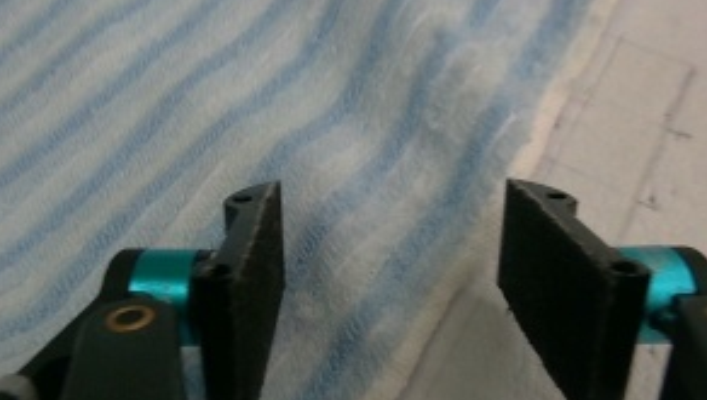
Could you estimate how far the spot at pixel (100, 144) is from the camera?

13.2 cm

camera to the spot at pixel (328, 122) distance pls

13.2 cm

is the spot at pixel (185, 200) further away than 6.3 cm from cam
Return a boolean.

true

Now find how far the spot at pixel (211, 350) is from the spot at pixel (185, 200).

5.9 cm

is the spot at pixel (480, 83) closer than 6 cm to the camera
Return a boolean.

false

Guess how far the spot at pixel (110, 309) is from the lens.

6.5 cm

